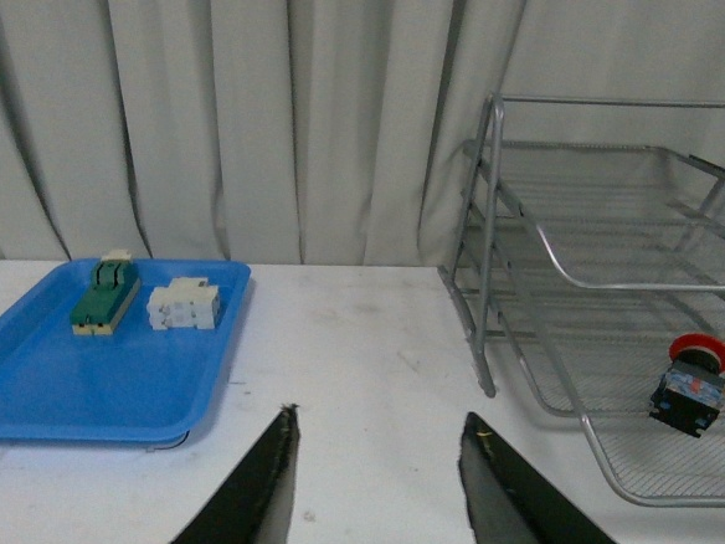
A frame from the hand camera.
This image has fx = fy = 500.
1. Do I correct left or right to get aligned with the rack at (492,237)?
Right.
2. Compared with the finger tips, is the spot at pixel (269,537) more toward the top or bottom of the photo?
Bottom.
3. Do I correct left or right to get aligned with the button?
Right.
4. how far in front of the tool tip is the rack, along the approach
Around 382 millimeters.
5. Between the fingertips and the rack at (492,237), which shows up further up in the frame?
The rack at (492,237).
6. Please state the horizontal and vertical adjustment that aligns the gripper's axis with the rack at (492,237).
Right: 155 millimeters, down: 118 millimeters.
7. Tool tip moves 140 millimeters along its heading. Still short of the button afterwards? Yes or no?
Yes.
